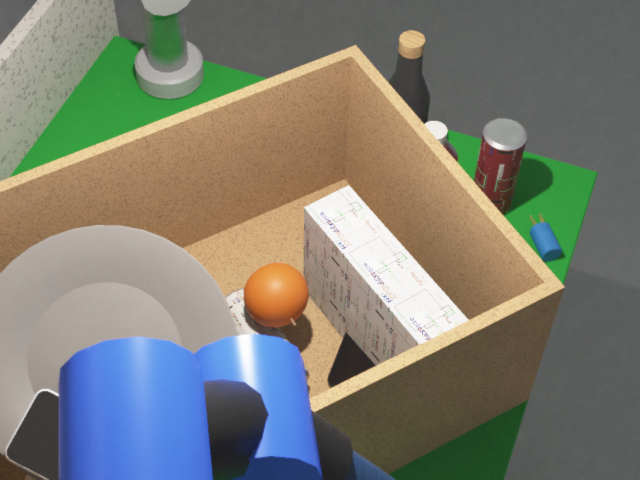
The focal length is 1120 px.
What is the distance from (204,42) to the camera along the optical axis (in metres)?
2.65

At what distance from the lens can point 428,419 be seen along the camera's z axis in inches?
45.85

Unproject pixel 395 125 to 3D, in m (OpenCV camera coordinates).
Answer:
(0.086, -0.130, 1.270)

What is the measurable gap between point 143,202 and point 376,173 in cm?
28.7

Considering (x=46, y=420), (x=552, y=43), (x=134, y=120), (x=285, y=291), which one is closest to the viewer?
(x=46, y=420)

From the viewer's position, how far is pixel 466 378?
113.9 cm

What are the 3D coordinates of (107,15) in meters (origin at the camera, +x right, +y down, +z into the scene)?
(-0.304, -0.321, 1.600)

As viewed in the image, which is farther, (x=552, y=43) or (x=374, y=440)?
(x=552, y=43)

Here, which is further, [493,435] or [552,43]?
[552,43]

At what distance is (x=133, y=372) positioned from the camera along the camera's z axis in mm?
639

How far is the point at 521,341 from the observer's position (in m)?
1.14

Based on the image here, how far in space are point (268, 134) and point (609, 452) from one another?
40.30 inches

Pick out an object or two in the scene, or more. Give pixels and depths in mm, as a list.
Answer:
- box (370, 280): 1178 mm

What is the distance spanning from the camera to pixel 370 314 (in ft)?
3.97

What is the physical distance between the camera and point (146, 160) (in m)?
1.25

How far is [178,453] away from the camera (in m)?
0.62

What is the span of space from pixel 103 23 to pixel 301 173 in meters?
0.41

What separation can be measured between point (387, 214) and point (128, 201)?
32.3 cm
